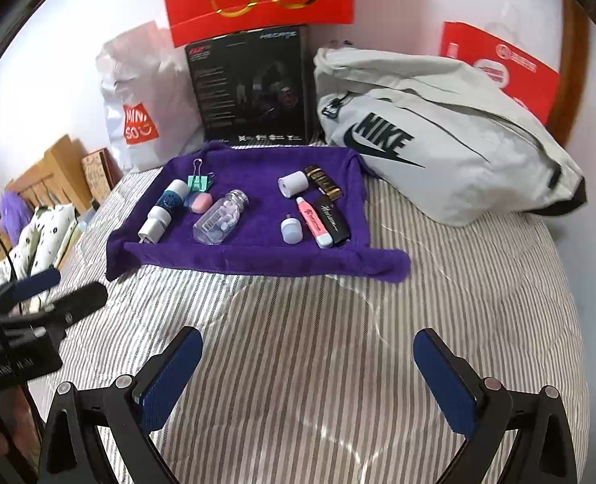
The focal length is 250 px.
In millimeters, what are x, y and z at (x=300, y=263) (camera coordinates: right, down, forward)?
(2, 21, 250)

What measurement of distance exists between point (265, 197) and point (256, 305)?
6.55 inches

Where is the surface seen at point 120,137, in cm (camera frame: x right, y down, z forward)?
(-37.0, -22.4, 38.7)

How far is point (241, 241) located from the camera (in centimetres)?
30.3

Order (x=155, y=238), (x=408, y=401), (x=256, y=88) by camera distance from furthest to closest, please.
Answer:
(x=256, y=88), (x=155, y=238), (x=408, y=401)

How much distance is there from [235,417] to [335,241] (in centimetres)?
21.1

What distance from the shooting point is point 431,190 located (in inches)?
11.00

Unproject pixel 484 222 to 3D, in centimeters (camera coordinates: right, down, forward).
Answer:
(28.2, -3.5, 30.0)

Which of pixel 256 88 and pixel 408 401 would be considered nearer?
pixel 408 401

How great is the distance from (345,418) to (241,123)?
487 millimetres

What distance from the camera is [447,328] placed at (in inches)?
8.27

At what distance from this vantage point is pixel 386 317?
22.8 centimetres

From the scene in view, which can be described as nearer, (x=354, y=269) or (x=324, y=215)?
(x=354, y=269)

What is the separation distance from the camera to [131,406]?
0.172 feet

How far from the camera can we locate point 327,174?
0.366 metres

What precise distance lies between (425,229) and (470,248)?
0.069 metres

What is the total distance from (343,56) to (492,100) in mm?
217

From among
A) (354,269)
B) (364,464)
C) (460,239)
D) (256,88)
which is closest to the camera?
(364,464)

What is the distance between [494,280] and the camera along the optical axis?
0.236 meters

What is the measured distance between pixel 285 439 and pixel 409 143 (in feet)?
1.144

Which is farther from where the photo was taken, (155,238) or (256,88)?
(256,88)

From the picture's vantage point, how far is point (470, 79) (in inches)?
8.13

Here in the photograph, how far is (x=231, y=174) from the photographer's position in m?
0.403
